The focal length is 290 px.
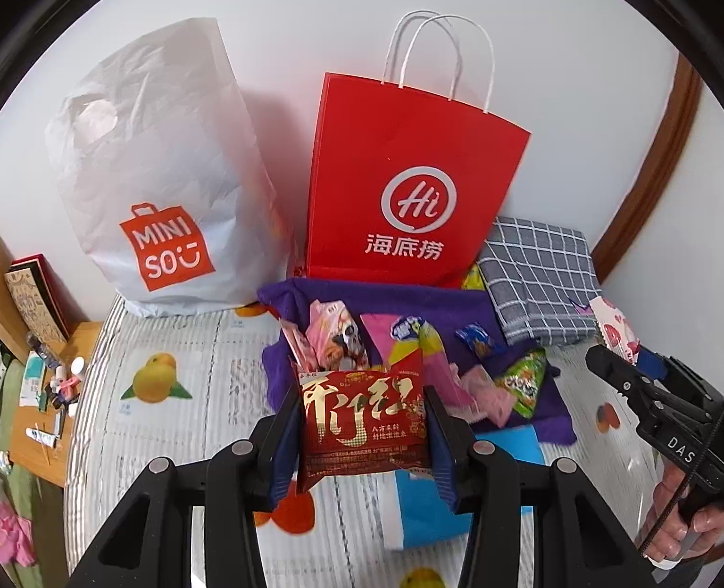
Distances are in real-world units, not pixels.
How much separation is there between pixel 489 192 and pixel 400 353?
8.40 inches

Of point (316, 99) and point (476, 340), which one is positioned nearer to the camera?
point (316, 99)

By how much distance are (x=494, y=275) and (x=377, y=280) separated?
0.566 feet

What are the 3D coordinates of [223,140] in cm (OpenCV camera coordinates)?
(-11.2, -12.8, 19.4)

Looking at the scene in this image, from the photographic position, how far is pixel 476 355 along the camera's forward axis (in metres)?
0.349

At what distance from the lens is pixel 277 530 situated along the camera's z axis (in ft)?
0.574

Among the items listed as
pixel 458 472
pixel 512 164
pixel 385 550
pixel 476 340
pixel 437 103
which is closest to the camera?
pixel 458 472

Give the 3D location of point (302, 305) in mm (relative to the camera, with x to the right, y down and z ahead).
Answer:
(-69, 13, 328)

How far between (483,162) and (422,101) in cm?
9.7

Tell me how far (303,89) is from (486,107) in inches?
9.48

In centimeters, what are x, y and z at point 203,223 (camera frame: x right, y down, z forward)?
(-14.5, -6.8, 23.5)

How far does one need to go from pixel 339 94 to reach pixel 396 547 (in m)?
0.370

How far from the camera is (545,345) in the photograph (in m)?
0.392

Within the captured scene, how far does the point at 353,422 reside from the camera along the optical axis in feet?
0.300

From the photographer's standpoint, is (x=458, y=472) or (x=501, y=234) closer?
(x=458, y=472)

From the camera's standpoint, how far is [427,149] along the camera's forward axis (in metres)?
0.257

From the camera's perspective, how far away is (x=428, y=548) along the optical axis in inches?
7.08

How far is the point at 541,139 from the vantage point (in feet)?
1.173

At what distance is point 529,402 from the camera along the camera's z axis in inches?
11.51

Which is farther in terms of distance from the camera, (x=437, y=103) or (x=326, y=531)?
(x=437, y=103)

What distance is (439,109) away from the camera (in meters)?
0.229

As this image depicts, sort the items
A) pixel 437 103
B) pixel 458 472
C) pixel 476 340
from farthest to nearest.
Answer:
1. pixel 476 340
2. pixel 437 103
3. pixel 458 472

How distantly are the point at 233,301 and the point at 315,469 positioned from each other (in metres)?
0.283
